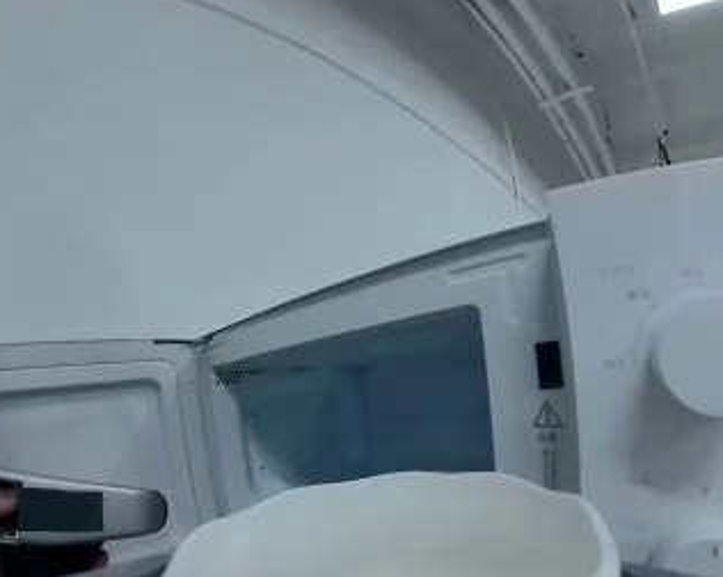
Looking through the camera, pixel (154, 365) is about 30.3 cm away.
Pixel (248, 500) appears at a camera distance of 31.8 cm.
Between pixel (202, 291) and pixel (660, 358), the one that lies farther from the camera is pixel (202, 291).
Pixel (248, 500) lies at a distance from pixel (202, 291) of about 59.5 cm.
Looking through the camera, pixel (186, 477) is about 28.7 cm away.
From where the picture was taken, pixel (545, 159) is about 306.0 cm away.
